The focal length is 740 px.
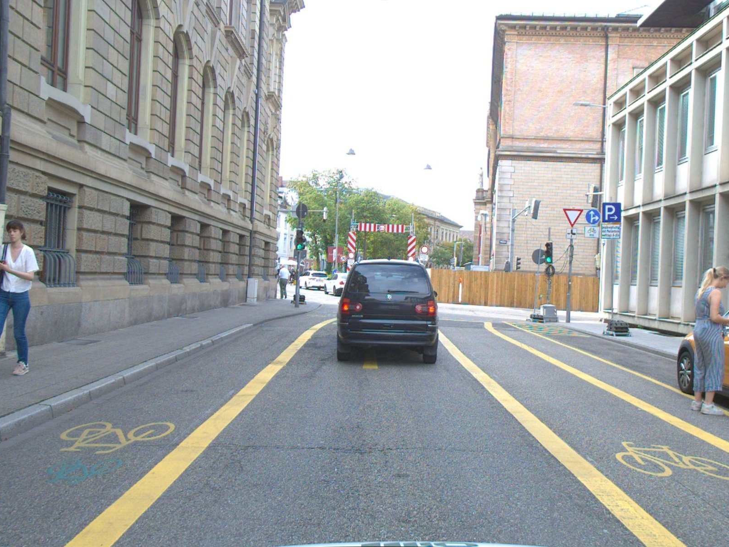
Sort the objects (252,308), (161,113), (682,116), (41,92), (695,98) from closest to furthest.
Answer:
(41,92), (161,113), (695,98), (682,116), (252,308)

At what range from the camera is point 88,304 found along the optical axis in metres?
13.9

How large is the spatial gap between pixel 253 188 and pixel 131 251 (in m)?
14.7

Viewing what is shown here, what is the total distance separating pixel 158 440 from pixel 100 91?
965 centimetres

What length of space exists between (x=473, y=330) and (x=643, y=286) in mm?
7689

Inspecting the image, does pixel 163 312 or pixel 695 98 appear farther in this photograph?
pixel 695 98

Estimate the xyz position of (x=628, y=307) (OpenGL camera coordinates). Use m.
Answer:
(9.90, -1.19, -27.32)

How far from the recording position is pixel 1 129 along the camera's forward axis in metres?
10.2

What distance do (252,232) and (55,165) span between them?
19573 millimetres

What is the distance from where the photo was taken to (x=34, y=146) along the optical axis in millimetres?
11414

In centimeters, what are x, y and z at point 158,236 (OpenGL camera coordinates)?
(-509, 88, -1833)

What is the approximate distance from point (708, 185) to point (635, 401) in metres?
13.1

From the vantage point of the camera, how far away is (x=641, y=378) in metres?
12.2

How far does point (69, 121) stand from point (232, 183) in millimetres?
14541

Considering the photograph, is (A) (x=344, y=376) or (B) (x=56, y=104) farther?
(B) (x=56, y=104)

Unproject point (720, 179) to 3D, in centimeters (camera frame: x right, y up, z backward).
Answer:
(959, 242, -1959)

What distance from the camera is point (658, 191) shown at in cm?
2494

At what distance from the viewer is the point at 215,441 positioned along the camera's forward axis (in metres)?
6.65

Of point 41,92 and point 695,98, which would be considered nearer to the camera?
point 41,92

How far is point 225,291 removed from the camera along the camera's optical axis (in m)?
26.4

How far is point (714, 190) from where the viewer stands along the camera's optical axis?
19.9 meters

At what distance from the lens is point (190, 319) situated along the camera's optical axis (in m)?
19.7

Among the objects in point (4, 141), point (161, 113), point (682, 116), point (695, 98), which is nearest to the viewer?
point (4, 141)
